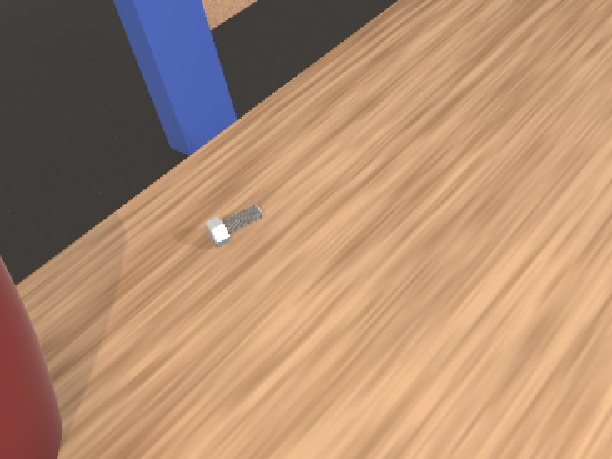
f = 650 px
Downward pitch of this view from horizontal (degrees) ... 41
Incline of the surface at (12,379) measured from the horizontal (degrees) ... 81
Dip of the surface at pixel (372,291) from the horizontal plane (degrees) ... 0
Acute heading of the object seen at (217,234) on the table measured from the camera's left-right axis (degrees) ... 31
